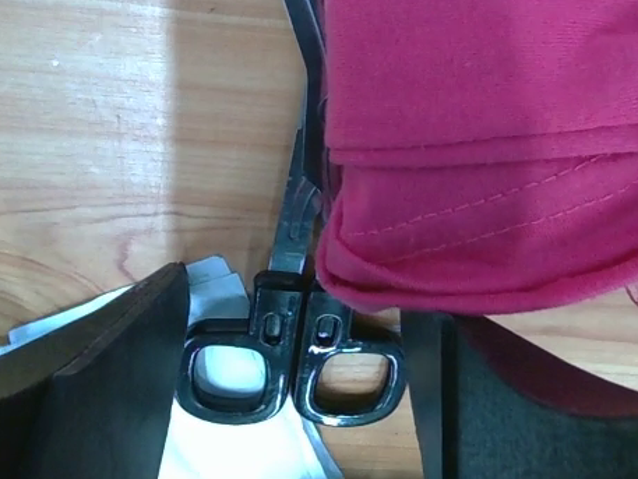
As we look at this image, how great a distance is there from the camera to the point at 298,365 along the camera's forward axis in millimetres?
159

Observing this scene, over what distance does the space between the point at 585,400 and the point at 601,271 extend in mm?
37

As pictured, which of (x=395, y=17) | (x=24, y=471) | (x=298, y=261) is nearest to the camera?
(x=24, y=471)

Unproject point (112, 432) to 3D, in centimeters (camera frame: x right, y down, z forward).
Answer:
(-3.2, 3.0, 9.6)

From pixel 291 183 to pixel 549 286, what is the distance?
60mm

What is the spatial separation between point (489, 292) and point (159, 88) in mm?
80

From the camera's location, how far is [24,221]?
145mm

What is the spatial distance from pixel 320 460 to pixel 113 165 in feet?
0.347

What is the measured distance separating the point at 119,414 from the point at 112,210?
6.0cm

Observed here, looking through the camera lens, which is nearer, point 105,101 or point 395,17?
point 395,17

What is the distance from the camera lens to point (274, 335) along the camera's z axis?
0.153m

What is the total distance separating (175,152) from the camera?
13.6 cm

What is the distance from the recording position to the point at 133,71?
0.126 meters

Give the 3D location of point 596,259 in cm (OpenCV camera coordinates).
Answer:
(4.6, 0.3, 10.0)

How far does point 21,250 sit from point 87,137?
0.037m

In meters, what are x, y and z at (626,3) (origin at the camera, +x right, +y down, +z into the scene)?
(0.047, -0.036, 0.090)

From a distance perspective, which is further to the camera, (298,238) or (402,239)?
(298,238)

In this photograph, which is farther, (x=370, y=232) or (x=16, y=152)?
(x=16, y=152)

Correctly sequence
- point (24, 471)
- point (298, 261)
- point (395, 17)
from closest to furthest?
point (24, 471) → point (395, 17) → point (298, 261)

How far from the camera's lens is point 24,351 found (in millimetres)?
92

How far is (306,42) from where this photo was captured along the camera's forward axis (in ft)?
0.391

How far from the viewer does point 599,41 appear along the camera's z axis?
0.090 m

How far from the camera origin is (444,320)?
0.107 meters
